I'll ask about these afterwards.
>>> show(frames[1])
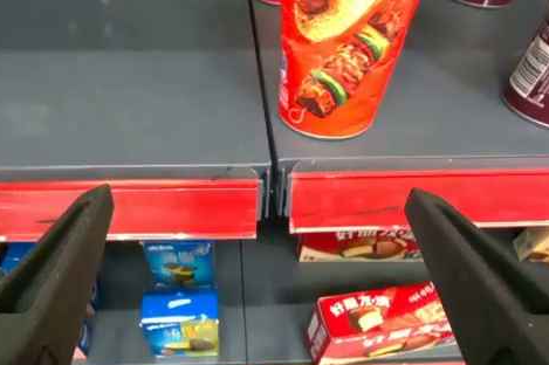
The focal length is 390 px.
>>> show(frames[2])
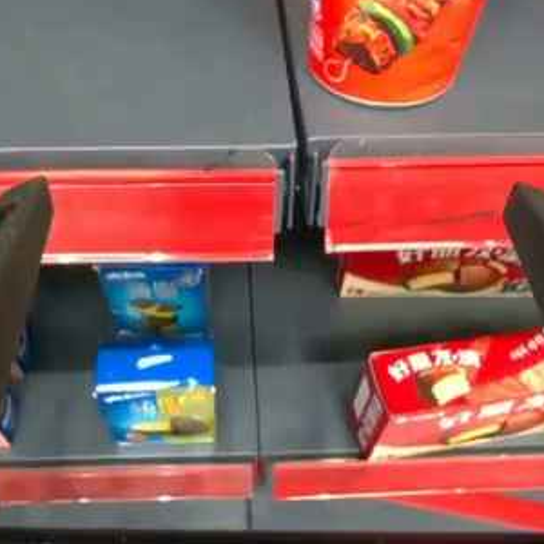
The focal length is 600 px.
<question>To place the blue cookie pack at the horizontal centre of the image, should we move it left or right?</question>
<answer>right</answer>
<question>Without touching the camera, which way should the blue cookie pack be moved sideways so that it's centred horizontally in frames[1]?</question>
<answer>right</answer>
